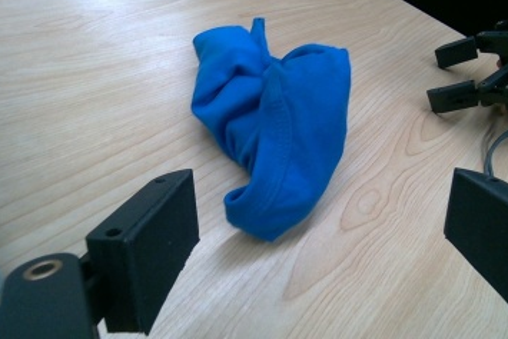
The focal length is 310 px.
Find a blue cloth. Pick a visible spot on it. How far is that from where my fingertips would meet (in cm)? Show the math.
Where the fingertips would meet: pixel (315, 188), depth: about 11.4 cm
Blue cloth: pixel (271, 100), depth: about 15.9 cm
Forward = object depth - fingertip depth = 15.9 - 11.4 = 4.5 cm
Right of the fingertips: about -1.9 cm
Down from the fingertips: about -4.2 cm
Total distance = sqrt(forward^2 + right^2 + down^2) = sqrt(4.5^2 + (-1.9)^2 + (-4.2)^2) = 6.4 cm
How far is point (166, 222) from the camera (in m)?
0.07
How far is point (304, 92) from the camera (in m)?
0.16
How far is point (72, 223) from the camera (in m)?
0.16
